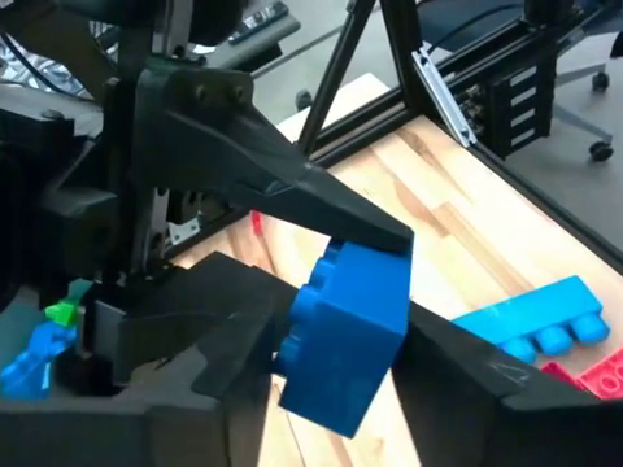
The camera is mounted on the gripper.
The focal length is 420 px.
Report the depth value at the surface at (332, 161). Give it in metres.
~0.663 metres.

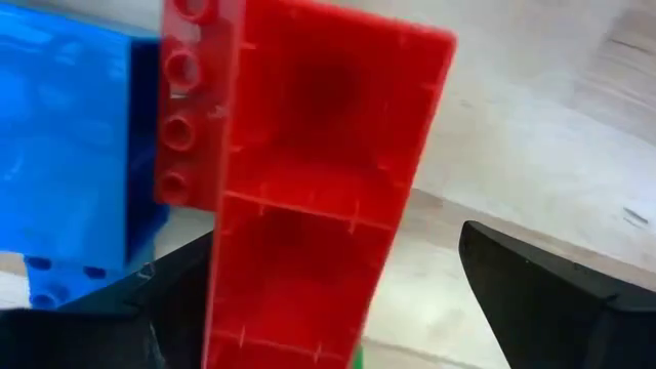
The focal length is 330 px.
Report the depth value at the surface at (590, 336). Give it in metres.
~0.062 metres.

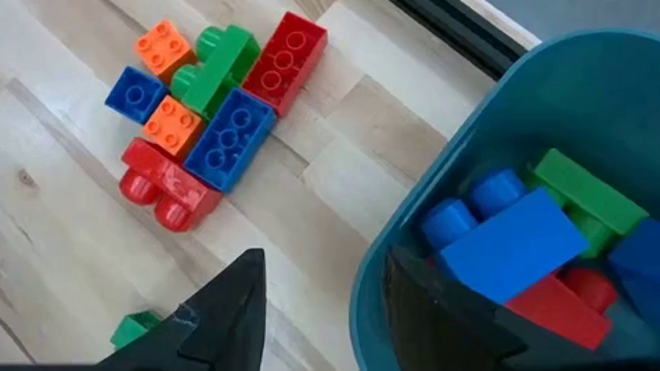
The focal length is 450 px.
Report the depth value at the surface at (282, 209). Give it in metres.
~0.305 metres.

